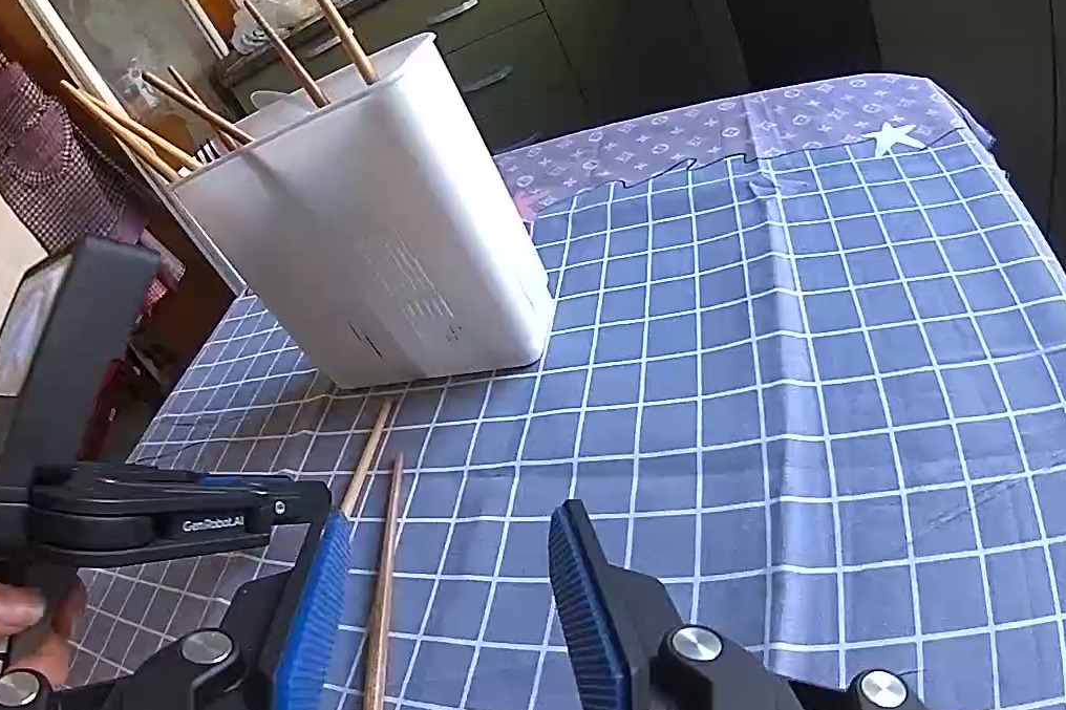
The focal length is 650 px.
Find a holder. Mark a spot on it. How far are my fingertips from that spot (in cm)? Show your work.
Where the fingertips would meet: pixel (445, 547), depth ~ 12.9 cm
Holder: pixel (384, 223), depth ~ 27.1 cm
Forward = object depth - fingertip depth = 27.1 - 12.9 = 14.2 cm
Right of the fingertips ~ -2.5 cm
Down from the fingertips ~ -9.8 cm
Straight-line distance = sqrt(forward**2 + right**2 + down**2) = sqrt(14.2**2 + (-2.5)**2 + (-9.8)**2) = 17.4 cm
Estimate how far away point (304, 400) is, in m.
0.395
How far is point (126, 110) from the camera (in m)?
1.191
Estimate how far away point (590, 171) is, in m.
0.432
